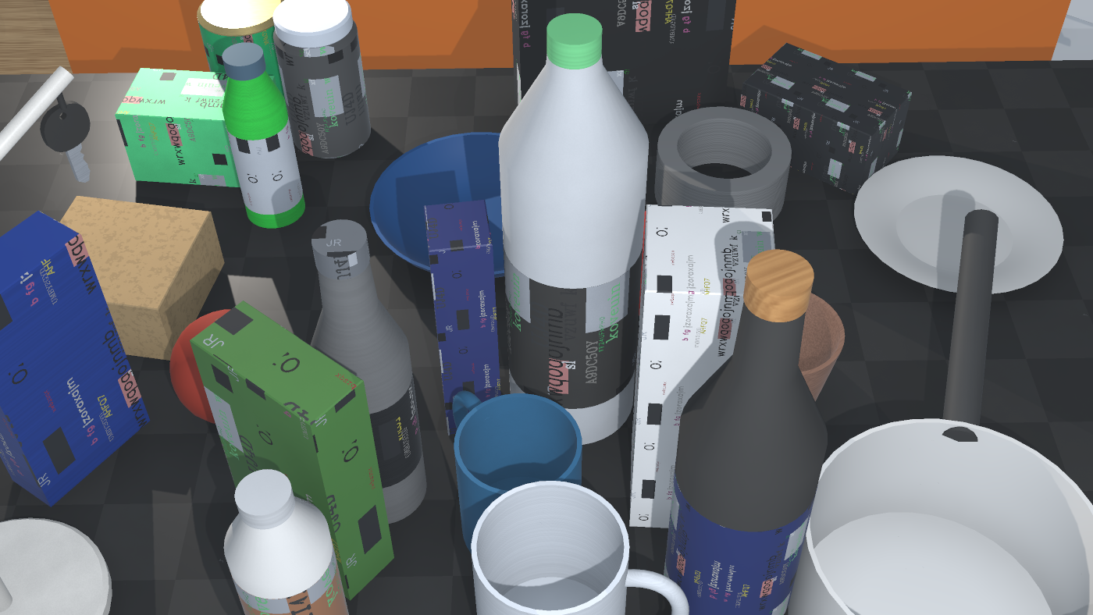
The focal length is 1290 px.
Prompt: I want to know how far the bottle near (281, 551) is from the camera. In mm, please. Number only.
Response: 696

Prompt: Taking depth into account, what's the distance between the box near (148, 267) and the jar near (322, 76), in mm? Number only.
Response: 216

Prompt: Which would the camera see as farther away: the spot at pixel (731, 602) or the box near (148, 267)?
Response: box near (148, 267)

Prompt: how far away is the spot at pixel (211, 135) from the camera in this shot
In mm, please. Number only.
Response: 1043

